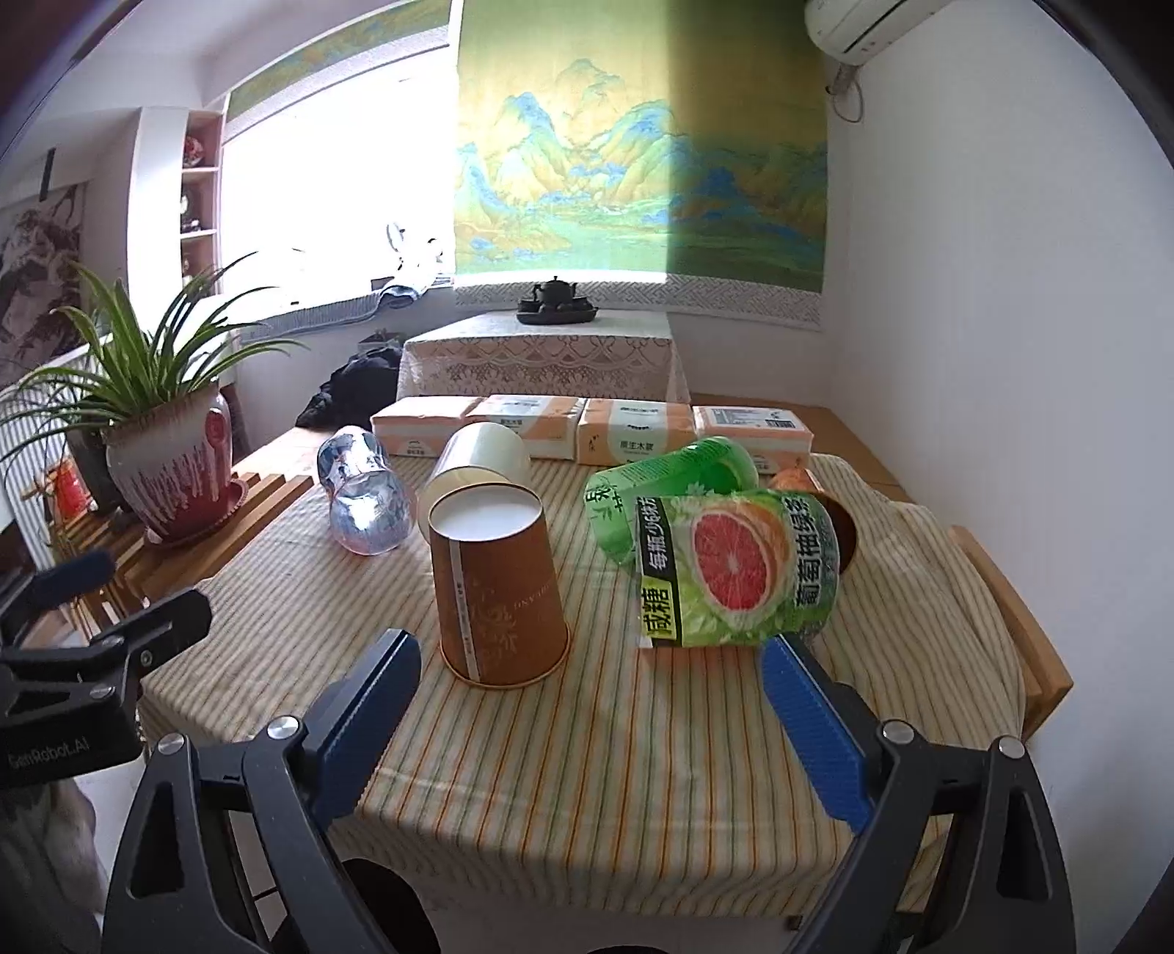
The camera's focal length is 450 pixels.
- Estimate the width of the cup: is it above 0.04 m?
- yes
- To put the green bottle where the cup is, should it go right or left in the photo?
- left
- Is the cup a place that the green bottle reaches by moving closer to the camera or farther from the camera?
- closer
